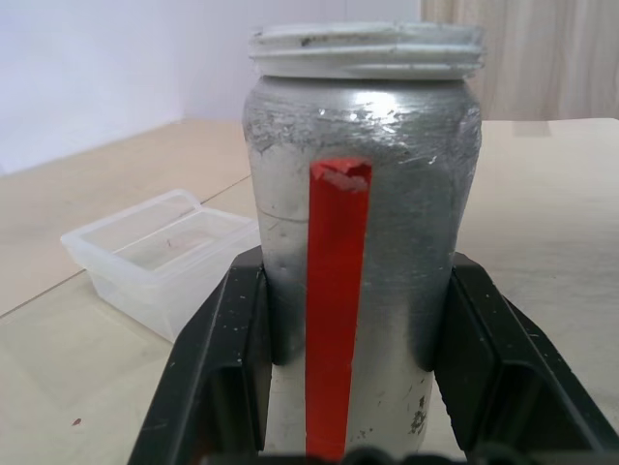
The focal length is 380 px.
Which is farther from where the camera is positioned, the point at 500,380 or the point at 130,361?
the point at 130,361

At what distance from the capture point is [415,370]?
0.079m

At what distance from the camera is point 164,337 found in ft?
0.685

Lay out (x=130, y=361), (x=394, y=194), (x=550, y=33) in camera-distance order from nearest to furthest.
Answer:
(x=394, y=194), (x=130, y=361), (x=550, y=33)

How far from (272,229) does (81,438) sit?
15.1 cm

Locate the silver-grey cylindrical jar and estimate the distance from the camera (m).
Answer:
[360,233], 0.062 m

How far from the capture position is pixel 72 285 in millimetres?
270

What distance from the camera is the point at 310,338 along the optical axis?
0.071 metres

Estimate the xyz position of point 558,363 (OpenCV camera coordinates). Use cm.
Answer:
(4.1, 2.1, 6.2)

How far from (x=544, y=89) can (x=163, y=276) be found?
0.938m

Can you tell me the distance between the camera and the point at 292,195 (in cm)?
6.4

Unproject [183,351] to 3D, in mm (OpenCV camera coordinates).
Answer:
(-21, 19, 62)

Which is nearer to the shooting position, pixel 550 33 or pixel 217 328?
pixel 217 328

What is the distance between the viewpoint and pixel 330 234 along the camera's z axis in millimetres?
62

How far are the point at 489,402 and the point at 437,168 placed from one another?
1.59 inches

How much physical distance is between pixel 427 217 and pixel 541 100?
3.174ft

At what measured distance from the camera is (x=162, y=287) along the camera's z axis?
0.191 metres

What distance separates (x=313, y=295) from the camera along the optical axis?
0.067 m

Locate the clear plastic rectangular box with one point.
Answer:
(156, 256)
